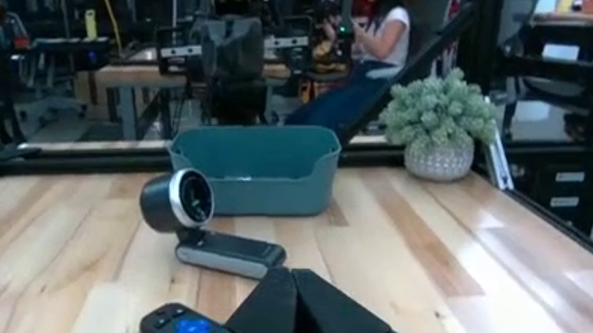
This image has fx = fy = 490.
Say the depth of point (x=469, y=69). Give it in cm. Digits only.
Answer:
74.7
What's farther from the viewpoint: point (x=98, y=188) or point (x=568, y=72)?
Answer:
point (x=568, y=72)
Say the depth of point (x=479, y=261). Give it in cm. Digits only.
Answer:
49.7
